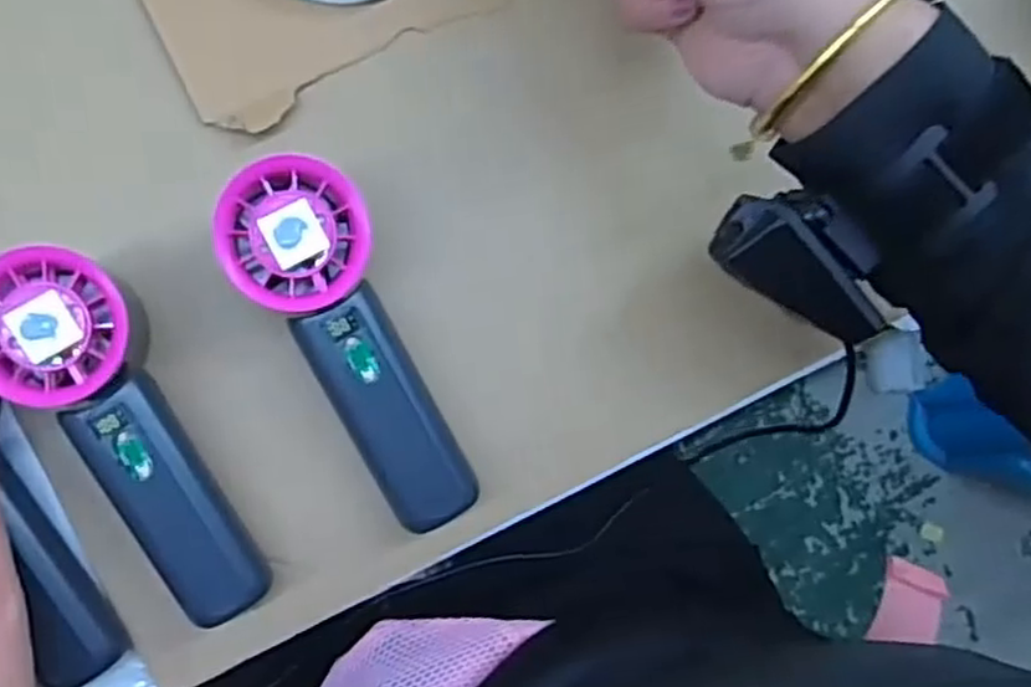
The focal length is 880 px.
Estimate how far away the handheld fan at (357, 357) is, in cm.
35.7
